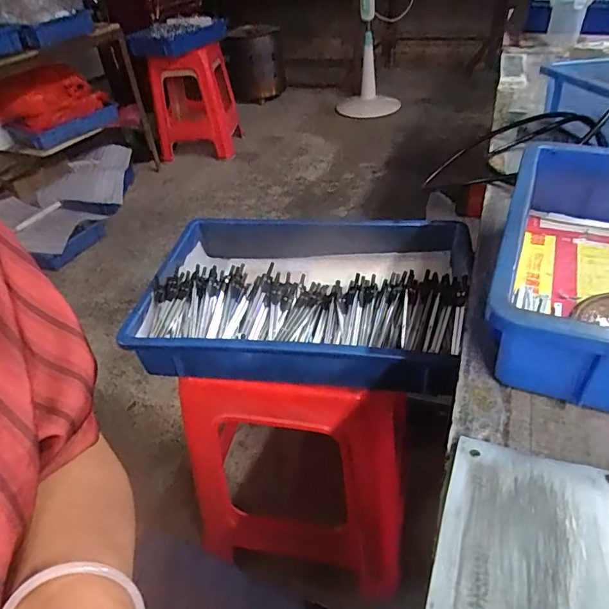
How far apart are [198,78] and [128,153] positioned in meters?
0.42

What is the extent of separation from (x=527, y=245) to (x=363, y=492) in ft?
1.31

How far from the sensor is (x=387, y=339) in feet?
1.79

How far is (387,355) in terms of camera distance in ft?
1.65

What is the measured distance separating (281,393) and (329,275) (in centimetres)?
23.9

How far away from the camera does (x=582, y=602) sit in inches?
9.09

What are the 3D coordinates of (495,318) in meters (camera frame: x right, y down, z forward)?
(0.119, 0.009, 0.295)

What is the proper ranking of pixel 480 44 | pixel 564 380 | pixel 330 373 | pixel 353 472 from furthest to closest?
pixel 480 44 > pixel 353 472 > pixel 330 373 > pixel 564 380

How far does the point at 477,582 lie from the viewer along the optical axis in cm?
24.1

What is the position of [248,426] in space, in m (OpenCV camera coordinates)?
(-0.126, 0.274, 1.062)

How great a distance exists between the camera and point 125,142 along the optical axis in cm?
198.9

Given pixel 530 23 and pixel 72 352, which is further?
pixel 530 23

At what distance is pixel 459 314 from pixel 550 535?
313 millimetres

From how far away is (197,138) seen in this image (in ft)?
6.74

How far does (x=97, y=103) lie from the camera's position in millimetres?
1890

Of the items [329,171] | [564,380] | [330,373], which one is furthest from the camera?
[329,171]

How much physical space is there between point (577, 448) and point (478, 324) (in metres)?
0.12

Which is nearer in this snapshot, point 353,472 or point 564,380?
point 564,380

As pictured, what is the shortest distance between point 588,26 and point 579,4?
0.12m

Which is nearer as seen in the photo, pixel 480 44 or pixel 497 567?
pixel 497 567

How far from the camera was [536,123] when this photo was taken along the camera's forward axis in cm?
63.1

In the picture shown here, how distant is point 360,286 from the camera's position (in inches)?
22.23

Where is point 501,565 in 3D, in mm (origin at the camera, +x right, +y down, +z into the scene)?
(102, 135, 246)
